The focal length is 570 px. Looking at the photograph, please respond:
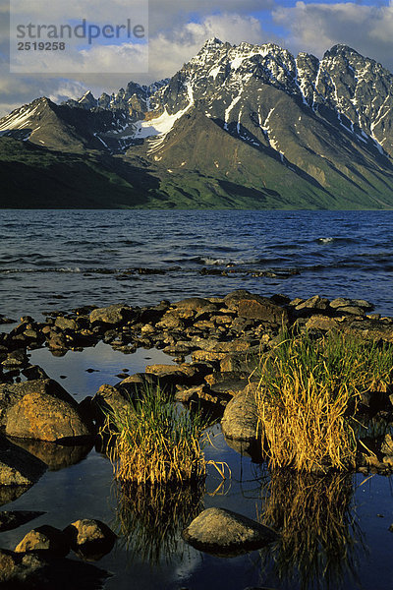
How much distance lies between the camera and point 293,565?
715cm

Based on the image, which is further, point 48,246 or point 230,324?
point 48,246

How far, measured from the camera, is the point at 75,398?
13734 millimetres

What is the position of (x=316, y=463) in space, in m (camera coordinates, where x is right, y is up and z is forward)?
(1.99, -2.79, 9.52)

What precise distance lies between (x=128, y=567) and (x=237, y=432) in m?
4.54

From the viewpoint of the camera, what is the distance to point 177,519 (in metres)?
8.29

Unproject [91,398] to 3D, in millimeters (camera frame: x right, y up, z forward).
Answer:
(-2350, -2328, 12906)

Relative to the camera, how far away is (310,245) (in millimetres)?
73938

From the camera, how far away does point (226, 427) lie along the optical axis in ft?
37.9

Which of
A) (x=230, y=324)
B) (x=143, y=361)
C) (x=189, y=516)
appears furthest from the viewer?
(x=230, y=324)

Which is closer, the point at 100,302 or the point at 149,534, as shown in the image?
the point at 149,534

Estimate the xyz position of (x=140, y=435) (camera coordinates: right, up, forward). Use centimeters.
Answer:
(-88, -217, 891)

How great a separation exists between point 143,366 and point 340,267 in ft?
117

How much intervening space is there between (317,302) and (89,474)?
65.9 ft

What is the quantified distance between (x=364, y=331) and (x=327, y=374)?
1137 centimetres

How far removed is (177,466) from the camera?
9.04 metres

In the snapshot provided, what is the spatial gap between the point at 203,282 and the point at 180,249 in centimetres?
2637

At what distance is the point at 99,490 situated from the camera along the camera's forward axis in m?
9.17

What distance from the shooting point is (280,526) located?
8.12 metres

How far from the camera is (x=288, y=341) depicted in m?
11.0

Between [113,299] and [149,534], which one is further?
[113,299]

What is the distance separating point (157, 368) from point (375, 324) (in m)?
10.5

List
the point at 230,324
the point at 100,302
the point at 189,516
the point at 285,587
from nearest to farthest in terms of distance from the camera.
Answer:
the point at 285,587 → the point at 189,516 → the point at 230,324 → the point at 100,302
